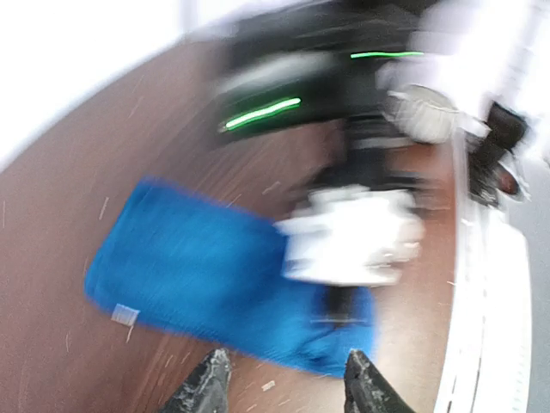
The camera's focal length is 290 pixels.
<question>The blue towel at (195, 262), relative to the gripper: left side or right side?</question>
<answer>left</answer>
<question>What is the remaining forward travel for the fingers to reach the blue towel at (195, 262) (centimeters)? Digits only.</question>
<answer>16.5</answer>
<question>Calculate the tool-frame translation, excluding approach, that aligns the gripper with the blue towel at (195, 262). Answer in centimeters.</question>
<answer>left by 8.8, down by 6.8</answer>
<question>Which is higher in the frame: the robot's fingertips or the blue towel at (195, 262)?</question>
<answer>the blue towel at (195, 262)</answer>
